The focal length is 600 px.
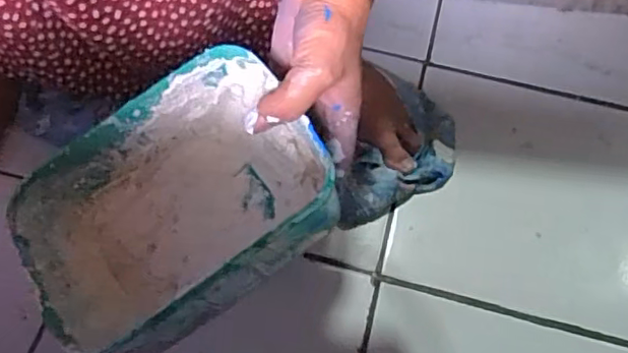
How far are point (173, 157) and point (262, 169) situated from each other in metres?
0.069

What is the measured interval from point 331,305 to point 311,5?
333 millimetres

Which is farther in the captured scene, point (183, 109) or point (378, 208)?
point (378, 208)

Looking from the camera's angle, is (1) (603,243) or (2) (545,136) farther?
(2) (545,136)

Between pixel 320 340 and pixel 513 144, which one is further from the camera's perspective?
pixel 513 144

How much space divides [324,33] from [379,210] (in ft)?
1.106

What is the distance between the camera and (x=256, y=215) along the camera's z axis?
444 millimetres

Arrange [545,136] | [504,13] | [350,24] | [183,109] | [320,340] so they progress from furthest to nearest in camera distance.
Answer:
[504,13], [545,136], [320,340], [183,109], [350,24]

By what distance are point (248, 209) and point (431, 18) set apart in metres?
0.498

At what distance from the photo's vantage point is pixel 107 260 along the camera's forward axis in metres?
0.437

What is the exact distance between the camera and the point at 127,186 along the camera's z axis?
1.485ft

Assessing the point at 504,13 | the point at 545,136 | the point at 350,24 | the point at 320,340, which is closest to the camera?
the point at 350,24

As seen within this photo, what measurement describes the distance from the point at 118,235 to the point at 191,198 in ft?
0.198

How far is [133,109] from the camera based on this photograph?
40.2 centimetres

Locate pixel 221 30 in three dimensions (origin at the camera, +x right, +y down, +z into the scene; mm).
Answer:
(-90, -142, 579)

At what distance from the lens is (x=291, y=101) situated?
1.174ft

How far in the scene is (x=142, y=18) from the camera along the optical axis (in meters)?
0.559

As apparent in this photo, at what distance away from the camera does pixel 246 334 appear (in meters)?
0.580

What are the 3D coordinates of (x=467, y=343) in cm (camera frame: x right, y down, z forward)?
(15.0, 16.2, 58.7)

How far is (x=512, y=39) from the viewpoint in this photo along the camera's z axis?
834 millimetres

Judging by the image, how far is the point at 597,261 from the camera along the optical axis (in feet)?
2.203

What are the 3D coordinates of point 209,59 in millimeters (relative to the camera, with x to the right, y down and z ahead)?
(-70, -79, 402)

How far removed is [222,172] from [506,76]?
497 millimetres
